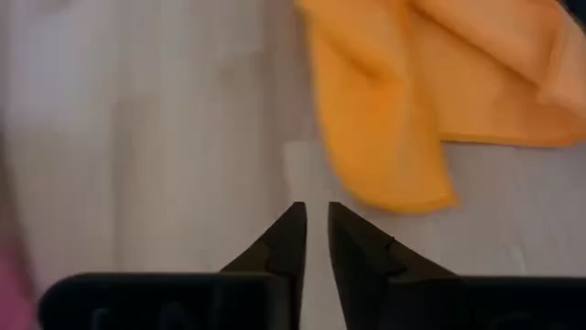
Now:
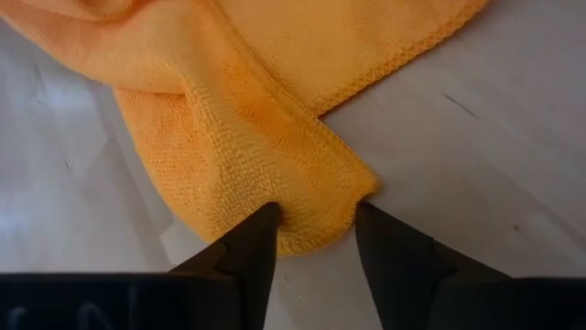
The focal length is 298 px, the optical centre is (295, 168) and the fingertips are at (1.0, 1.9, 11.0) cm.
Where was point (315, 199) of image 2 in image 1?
[418, 188]
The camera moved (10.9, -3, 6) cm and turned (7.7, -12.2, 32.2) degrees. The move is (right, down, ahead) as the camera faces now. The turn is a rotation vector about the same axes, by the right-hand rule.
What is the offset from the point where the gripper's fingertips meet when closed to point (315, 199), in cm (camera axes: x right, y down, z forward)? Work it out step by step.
In image 1: (418, 188)
Lens distortion: small
Corrected for the turn = (418, 188) rotated by (-7.7, 12.2, -32.2) degrees = (500, 135)
Parallax in x = 500 - 315 = 185 px
Pixels from centre = 500 - 295 = 205 px
Depth = (focal length * move right - pixels from centre * move ahead) / parallax = (298 * 10.9 - 205 * 6) / 185 = (3248.2 - 1230) / 185 = 2018.2 / 185 = 10.9 cm
Right of the camera = (x - centre x) * depth / focal length = (315 - 295) * 10.9 / 298 = 0.7 cm
Down from the camera = (y - centre y) * depth / focal length = (199 - 168) * 10.9 / 298 = 1.1 cm
From the fingertips = (right, down, depth) - fingertips = (0.7, 1.1, 10.9) - (1.0, 1.9, 11.0) = (-0.3, -0.8, -0.1) cm
Is that point where the fingertips would close? yes
